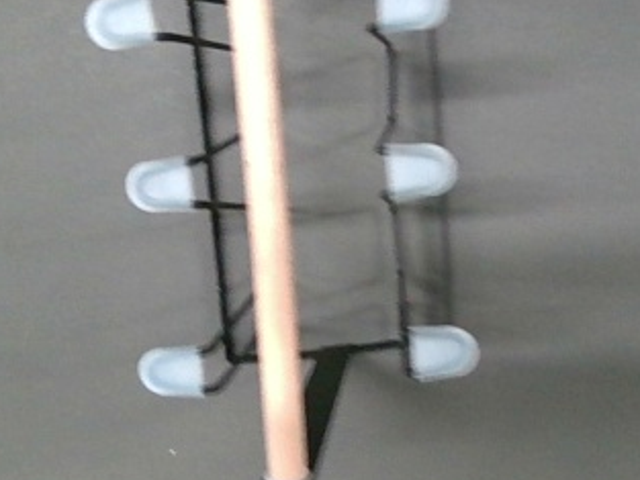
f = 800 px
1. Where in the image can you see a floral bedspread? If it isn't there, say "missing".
missing
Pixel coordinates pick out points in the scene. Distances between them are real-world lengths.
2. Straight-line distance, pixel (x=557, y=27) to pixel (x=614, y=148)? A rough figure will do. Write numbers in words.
Seven centimetres.
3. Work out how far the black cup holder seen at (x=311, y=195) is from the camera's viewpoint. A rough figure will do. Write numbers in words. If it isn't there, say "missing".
Forty-six centimetres.
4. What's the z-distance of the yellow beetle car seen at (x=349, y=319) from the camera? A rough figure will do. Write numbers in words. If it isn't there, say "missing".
missing
